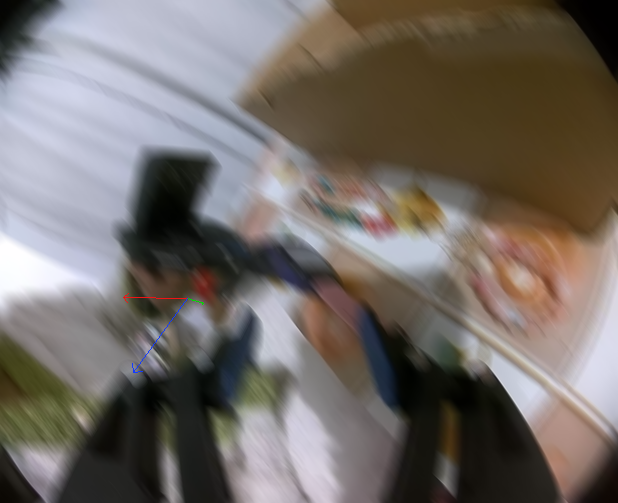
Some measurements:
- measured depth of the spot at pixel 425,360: 7 centimeters
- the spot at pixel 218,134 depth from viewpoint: 112 centimeters
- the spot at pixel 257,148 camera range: 121 centimeters
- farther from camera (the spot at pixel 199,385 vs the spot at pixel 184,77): The spot at pixel 184,77
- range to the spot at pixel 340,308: 14 centimeters
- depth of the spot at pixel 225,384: 6 centimeters
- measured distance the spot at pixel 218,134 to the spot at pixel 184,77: 42 centimeters
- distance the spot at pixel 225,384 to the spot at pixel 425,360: 7 centimeters
